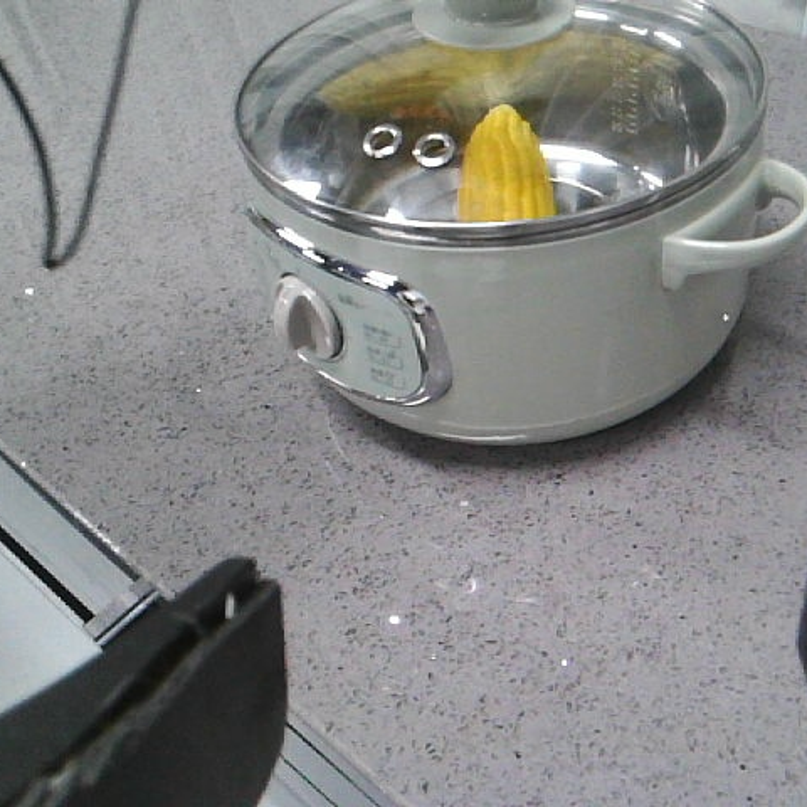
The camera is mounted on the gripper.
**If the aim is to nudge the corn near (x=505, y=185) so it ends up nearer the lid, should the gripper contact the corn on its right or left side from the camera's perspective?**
Left.

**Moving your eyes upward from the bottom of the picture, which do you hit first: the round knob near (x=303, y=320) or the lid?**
The round knob.

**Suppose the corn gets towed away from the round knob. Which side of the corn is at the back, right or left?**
Left.

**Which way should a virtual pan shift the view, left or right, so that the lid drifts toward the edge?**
Left.

